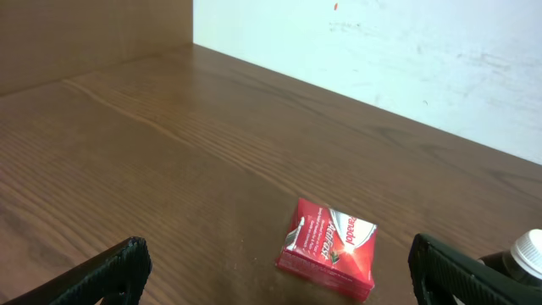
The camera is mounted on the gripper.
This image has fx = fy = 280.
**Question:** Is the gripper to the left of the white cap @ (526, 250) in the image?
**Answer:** yep

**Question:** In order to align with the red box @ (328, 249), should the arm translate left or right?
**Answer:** It's right for the red box @ (328, 249).

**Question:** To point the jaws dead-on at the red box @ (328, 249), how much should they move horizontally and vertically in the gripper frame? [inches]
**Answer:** It's 2.0 inches to the right and 4.5 inches down in the gripper's frame.

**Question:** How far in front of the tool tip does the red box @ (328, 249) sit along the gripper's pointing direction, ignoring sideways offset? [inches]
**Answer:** Approx. 4.5 inches.

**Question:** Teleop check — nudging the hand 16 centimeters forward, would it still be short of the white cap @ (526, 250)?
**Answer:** nope

